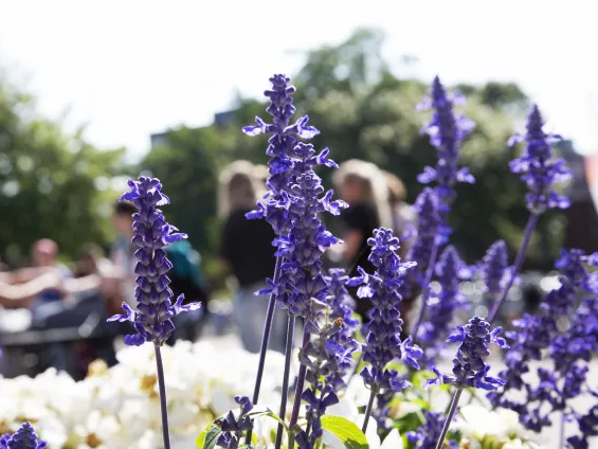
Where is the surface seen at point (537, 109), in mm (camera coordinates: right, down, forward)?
(603, -291, 1787)

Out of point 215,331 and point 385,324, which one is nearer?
point 385,324

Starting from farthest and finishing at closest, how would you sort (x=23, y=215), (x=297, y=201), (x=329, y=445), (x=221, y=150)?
(x=221, y=150) → (x=23, y=215) → (x=329, y=445) → (x=297, y=201)

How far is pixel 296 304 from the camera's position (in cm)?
99

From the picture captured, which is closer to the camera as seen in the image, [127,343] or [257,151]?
[127,343]

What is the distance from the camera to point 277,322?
453cm

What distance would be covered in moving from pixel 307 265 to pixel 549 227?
3071 cm

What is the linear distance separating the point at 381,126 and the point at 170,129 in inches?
689

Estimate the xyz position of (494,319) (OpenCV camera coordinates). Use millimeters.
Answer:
(568, 275, 2045)

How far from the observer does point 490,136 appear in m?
27.2

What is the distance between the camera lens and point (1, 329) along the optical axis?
6.08 meters

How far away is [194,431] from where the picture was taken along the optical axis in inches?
57.6

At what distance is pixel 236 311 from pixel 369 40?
2923 centimetres

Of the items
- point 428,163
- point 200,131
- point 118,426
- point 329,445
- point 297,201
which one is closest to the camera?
point 297,201

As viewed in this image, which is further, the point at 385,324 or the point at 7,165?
the point at 7,165

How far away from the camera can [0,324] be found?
6116mm

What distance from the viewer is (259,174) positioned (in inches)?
217

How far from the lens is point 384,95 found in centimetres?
2844

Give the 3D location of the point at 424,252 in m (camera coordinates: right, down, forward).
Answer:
(0.37, 0.08, 2.04)

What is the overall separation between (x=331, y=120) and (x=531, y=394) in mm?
25032

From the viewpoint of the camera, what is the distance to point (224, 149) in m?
31.7

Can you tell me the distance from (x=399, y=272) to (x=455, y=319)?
44.7 inches

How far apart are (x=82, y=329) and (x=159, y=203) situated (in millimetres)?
5248
